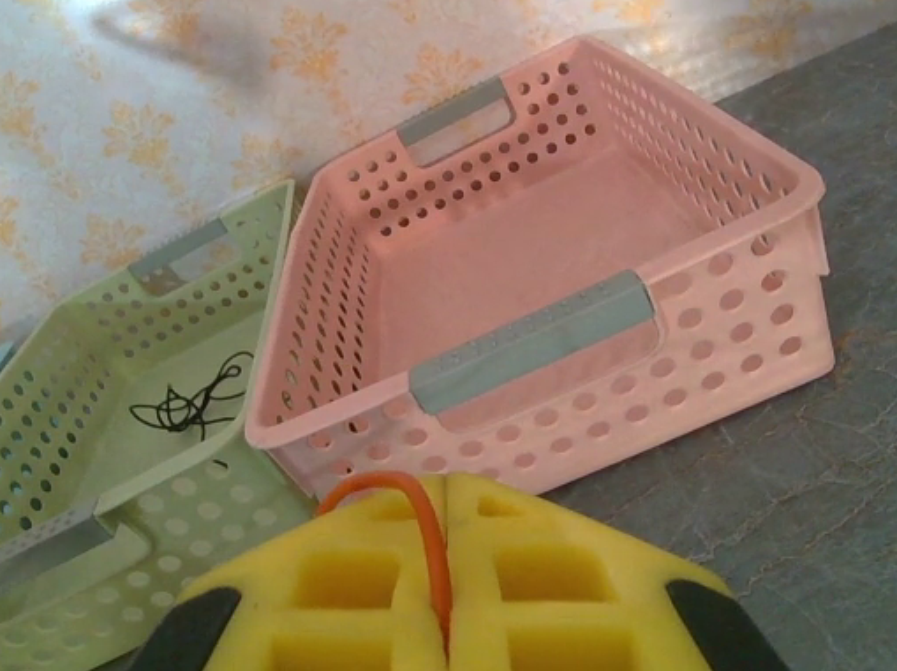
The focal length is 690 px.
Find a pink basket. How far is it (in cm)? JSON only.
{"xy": [633, 233], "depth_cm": 38.5}
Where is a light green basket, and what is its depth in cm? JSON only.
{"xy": [48, 534], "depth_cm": 24.6}
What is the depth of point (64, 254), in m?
0.536
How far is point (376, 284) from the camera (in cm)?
46.7
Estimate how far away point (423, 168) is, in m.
0.487
